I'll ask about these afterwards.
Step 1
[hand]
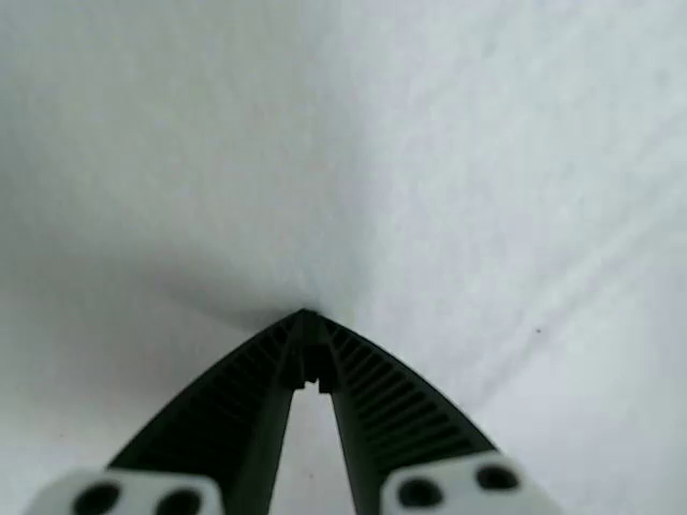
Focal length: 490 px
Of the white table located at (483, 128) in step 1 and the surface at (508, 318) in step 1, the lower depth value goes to the white table located at (483, 128) in step 1.
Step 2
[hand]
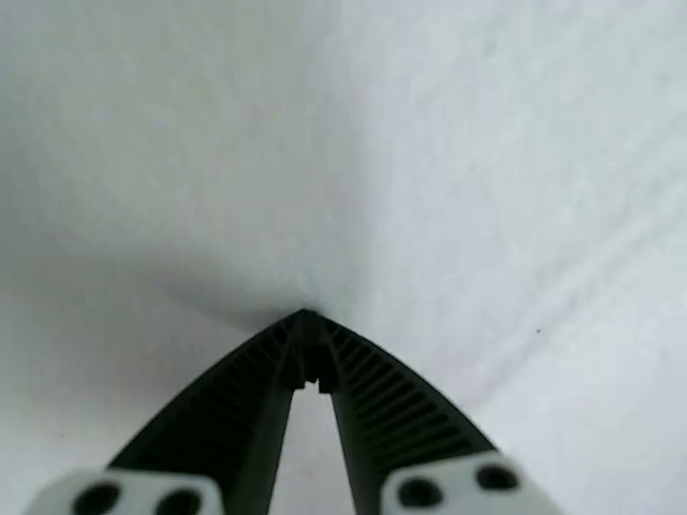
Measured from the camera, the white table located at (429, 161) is 128 millimetres away.
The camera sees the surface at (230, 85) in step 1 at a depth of 117 millimetres.
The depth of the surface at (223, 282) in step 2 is 139 millimetres.
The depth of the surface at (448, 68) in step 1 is 119 millimetres.
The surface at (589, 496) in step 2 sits 192 millimetres from the camera.
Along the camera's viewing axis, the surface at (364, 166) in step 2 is 127 millimetres out.
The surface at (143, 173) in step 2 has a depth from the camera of 125 millimetres.
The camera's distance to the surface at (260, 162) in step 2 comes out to 125 millimetres.
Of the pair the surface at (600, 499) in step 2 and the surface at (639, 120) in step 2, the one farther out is the surface at (600, 499) in step 2.
